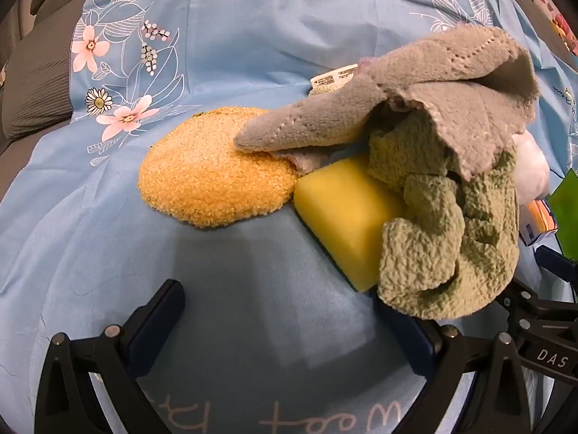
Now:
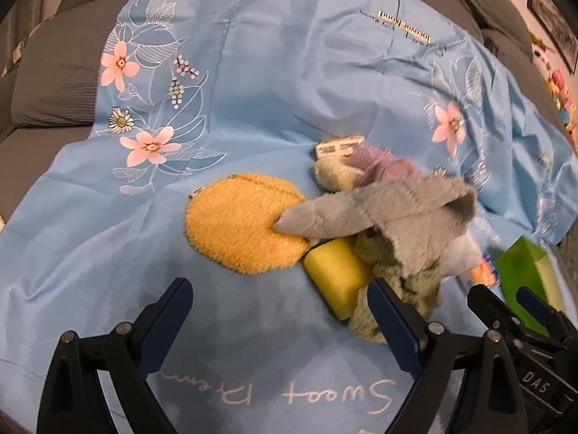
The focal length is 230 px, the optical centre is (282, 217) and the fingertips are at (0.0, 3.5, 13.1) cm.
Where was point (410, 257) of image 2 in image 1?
[466, 139]
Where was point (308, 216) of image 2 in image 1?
[281, 113]
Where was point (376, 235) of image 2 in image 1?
[397, 126]
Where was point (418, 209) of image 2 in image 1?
[455, 64]
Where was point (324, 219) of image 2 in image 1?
[304, 107]
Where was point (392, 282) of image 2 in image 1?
[440, 195]
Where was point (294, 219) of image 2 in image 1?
[261, 123]
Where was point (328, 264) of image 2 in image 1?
[329, 198]
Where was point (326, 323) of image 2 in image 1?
[337, 299]
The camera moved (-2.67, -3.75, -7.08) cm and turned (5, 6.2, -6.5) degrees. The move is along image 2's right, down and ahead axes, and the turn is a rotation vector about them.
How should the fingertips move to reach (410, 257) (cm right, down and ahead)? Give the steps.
In image 1: (466, 139)
Lens distortion: too large to triangulate
Depth by eye ~ 13.1 cm
Right of the camera ~ 8.3 cm
Down from the camera ~ 2.6 cm
From the fingertips = (right, down, depth) - fingertips = (8.3, 2.6, 13.1) - (0.0, 3.5, 13.1) = (8.3, -0.9, 0.0) cm
Would the fingertips close on that exact spot? no
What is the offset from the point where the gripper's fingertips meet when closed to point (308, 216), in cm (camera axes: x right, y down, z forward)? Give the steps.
In image 1: (281, 113)
Lens distortion: small
Corrected for the turn = (281, 113) rotated by (-5, -6.2, 6.5) degrees = (267, 135)
Shift in y = 135 - 216 = -81 px
Pixels from centre = 135 - 217 = -82 px
Depth = (focal length * move down - pixels from centre * move ahead) / shift = (230 * (-3.75) - (-82) * (-7.08)) / (-81) = (-862.5 - 580.56) / (-81) = -1443.06 / (-81) = 17.8 cm
Right of the camera = (x - centre x) * depth / focal length = (308 - 282) * 17.8 / 230 = 2.0 cm
Down from the camera = (y - centre y) * depth / focal length = (216 - 217) * 17.8 / 230 = -0.1 cm
From the fingertips = (right, down, depth) - fingertips = (2.0, -0.1, 17.8) - (0.0, 3.5, 13.1) = (2.0, -3.6, 4.7) cm
Would the fingertips close on that exact spot? no
